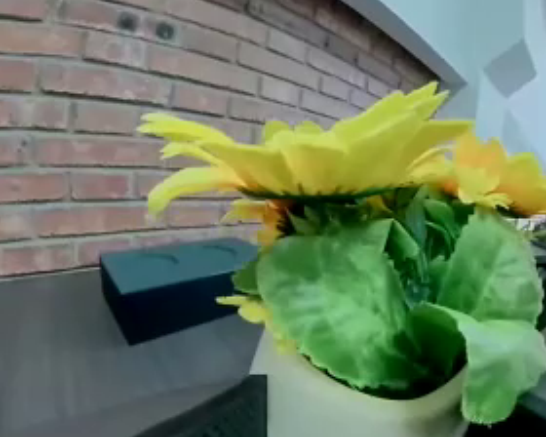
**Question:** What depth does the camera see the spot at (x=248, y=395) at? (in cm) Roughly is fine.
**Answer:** 8cm

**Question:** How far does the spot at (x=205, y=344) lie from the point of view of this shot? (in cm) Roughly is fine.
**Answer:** 35cm

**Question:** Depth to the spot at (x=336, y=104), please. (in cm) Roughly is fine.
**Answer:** 79cm

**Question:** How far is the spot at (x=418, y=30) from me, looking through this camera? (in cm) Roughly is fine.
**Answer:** 71cm

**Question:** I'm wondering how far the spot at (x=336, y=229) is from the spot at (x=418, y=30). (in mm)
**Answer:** 932mm

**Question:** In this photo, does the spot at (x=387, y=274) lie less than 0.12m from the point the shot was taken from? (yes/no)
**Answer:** Yes

